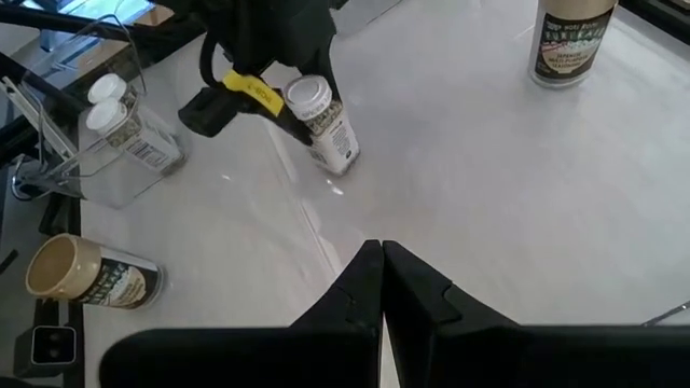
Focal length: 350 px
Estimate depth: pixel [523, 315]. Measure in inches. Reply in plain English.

Seen from the camera, pixel [523, 315] lies at a depth of 11.1 inches.

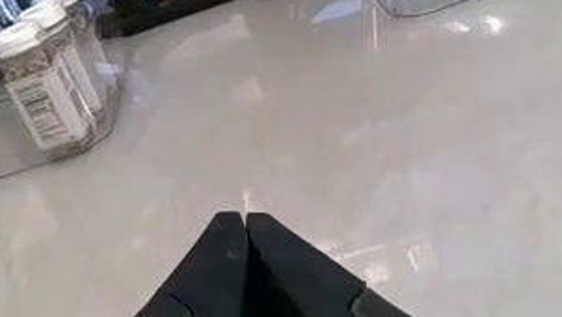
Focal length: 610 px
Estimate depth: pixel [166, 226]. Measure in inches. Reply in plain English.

Seen from the camera, pixel [166, 226] lies at a depth of 14.4 inches.

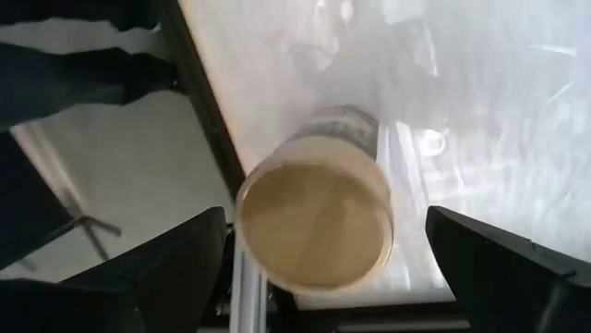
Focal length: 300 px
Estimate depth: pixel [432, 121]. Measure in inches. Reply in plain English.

Seen from the camera, pixel [432, 121] lies at a depth of 7.3 inches.

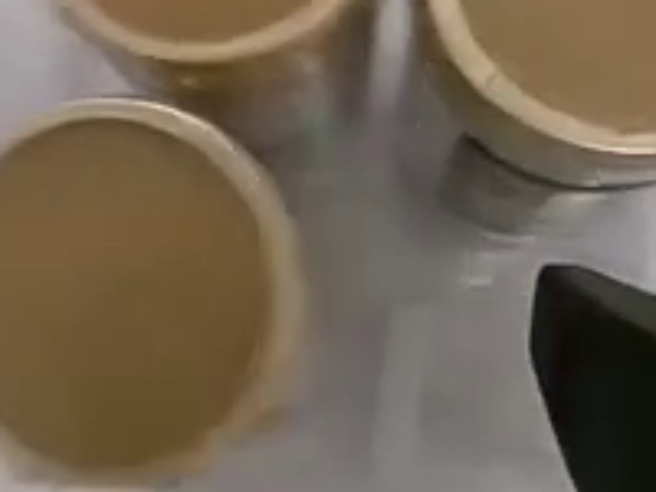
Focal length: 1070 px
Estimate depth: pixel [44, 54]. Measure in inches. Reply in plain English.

Seen from the camera, pixel [44, 54] lies at a depth of 10.8 inches.

